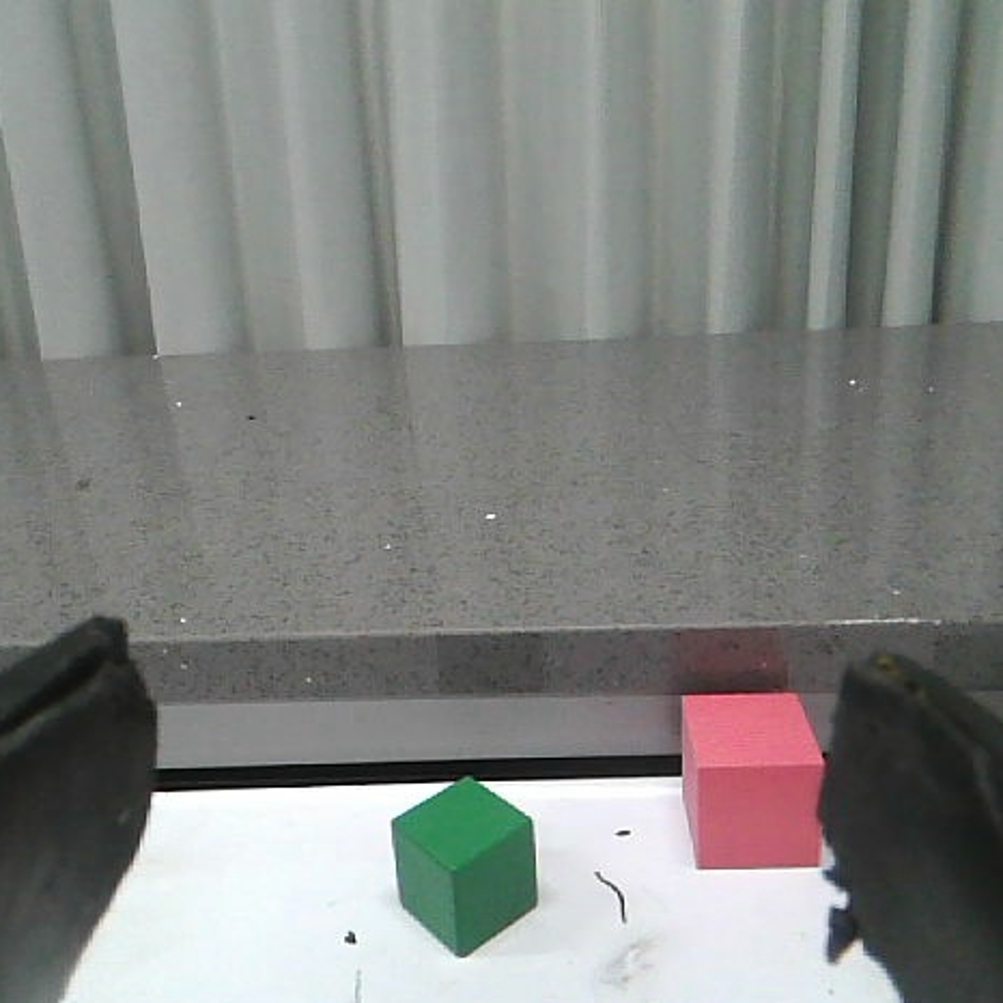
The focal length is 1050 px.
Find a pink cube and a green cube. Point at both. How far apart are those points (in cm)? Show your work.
Pink cube: pixel (752, 778), depth ≈ 50.0 cm
Green cube: pixel (463, 864), depth ≈ 46.3 cm
Gap in the image plane ≈ 13.7 cm
Depth gap = 50.0 − 46.3 = 3.7 cm
Straight-line distance = √(gap in the image plane² + depth gap²) = √(13.7² + 3.7²) = 14.2 cm
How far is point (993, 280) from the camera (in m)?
1.131
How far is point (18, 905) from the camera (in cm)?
8.2
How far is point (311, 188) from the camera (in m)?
1.116
